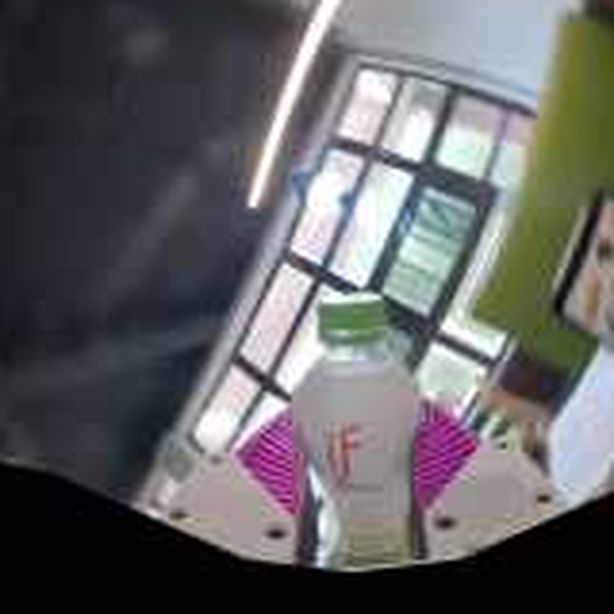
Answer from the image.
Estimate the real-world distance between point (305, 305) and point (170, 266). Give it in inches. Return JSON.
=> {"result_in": 56.9}
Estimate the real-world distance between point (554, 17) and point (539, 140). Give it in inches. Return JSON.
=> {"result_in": 42.1}
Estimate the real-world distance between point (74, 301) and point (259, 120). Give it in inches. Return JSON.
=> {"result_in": 89.9}
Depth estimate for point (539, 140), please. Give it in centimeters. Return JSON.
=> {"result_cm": 81.2}
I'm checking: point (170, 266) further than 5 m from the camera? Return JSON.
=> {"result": false}
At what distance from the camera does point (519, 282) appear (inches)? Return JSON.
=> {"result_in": 37.7}
